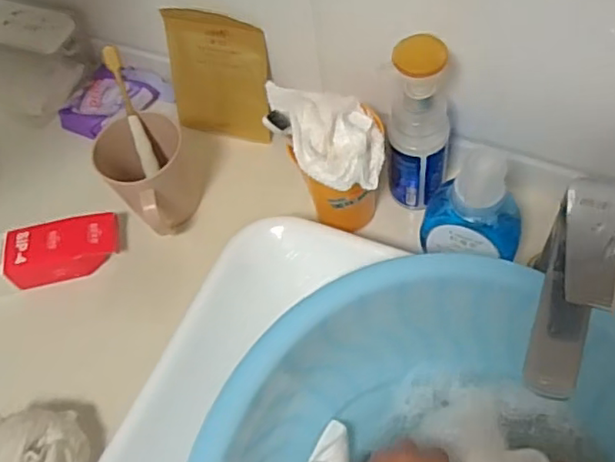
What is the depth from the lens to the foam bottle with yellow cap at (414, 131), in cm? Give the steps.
Edge pixels: (418, 34), (418, 210)
Actual size across the view ≈ 16.1 cm
Size in pixels = 210 − 34 = 176 px
Focal length ≈ 600 px
Distance = focal length × actual size ÷ size in pixels = 600 × 16.1 ÷ 176 = 54.9 cm
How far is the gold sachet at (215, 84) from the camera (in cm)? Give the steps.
Edge pixels: (214, 12), (214, 134)
Actual size across the view ≈ 13.0 cm
Size in pixels = 134 − 12 = 122 px
Distance = focal length × actual size ÷ size in pixels = 600 × 13.0 ÷ 122 = 63.9 cm
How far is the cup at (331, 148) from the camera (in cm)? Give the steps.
Edge pixels: (327, 93), (328, 226)
Actual size across the view ≈ 12.5 cm
Size in pixels = √((328 − 327)² + (226 − 93)²) = 133 px
Distance = focal length × actual size ÷ size in pixels = 600 × 12.5 ÷ 133 = 56.4 cm
